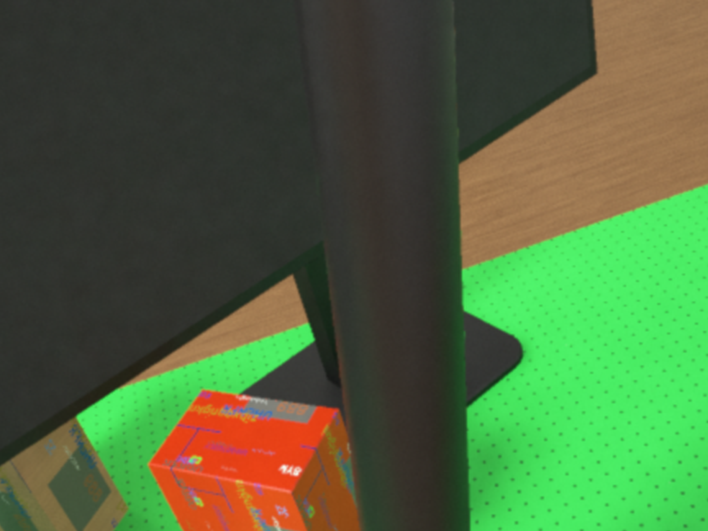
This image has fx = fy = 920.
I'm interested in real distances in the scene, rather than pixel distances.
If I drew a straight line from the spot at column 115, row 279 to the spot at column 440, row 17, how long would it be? 37.0 centimeters
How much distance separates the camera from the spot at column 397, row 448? 35.5 centimeters
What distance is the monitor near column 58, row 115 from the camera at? 53.3 centimeters
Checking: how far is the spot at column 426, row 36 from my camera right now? 27.7 centimeters
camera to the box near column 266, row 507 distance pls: 52.2 centimeters
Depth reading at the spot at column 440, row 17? 27.8 centimeters
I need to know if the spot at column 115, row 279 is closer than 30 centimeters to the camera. no
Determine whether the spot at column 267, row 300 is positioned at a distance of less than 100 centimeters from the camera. no
